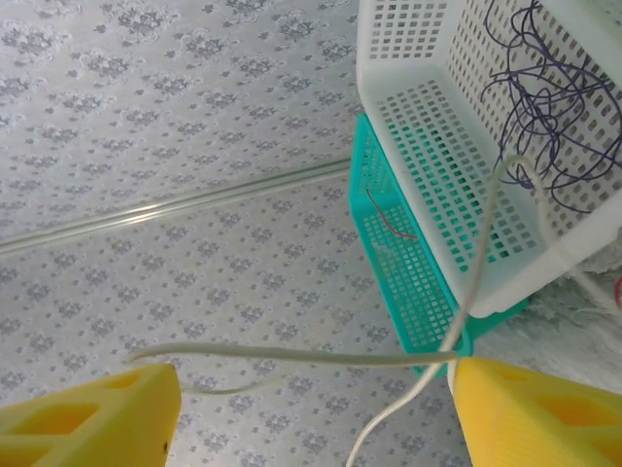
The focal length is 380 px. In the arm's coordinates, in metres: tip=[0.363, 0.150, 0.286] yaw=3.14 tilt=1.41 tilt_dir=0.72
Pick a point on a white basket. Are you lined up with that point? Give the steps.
White basket: pixel (437, 118)
Going straight down, the gripper lands: right of the image
Gap right in the image ≈ -0.267 m
Gap up in the image ≈ -0.264 m
Image right, in the arm's axes = (cos(yaw), sin(yaw)) = (cos(3.14), sin(3.14)) = (-1.000, 0.002)
Image up, in the arm's axes = (-sin(yaw), cos(yaw)) = (-0.002, -1.000)
Move = gap right * image right + gap up * image up = -0.267 * (-1.000, 0.002) + (-0.264) * (-0.002, -1.000) = (0.268, 0.263) m
Goal = tip + move = (0.363, 0.150) + (0.268, 0.263) = (0.631, 0.413) m
Length of the move = sqrt(0.268^2 + 0.263^2) = 0.375 m
Lined up (within 0.02 m)? 0.375 >= 0.02, so no
